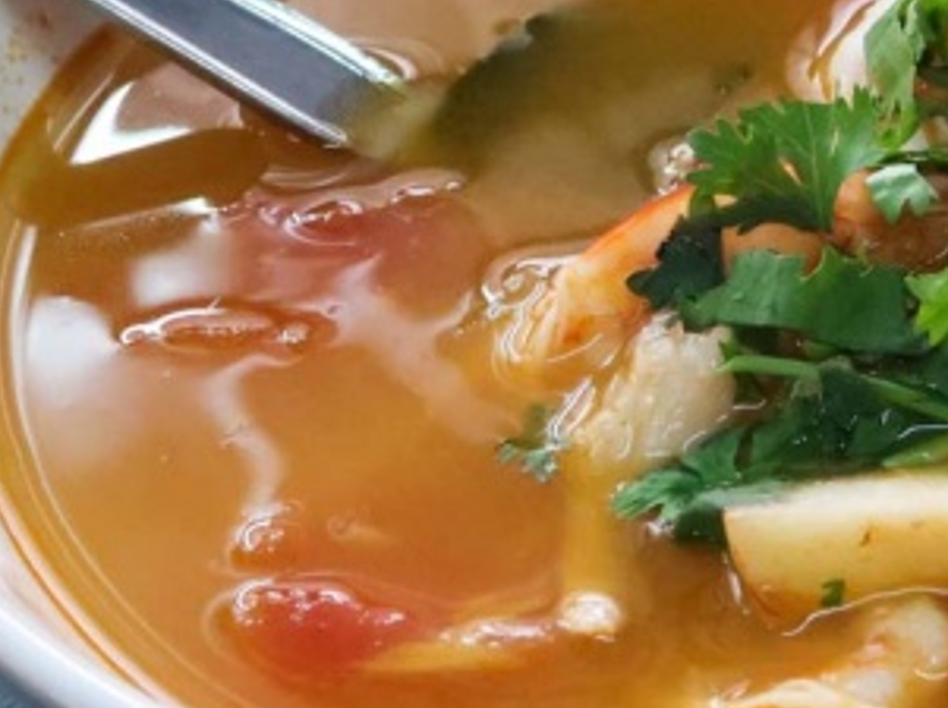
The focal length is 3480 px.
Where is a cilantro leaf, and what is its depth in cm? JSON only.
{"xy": [810, 303], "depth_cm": 29.9}
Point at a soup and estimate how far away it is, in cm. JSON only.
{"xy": [855, 335], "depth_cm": 29.9}
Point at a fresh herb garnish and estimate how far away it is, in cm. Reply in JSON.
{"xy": [936, 319], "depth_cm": 29.6}
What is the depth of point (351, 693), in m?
0.287
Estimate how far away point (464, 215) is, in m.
0.332
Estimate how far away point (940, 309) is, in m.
0.295
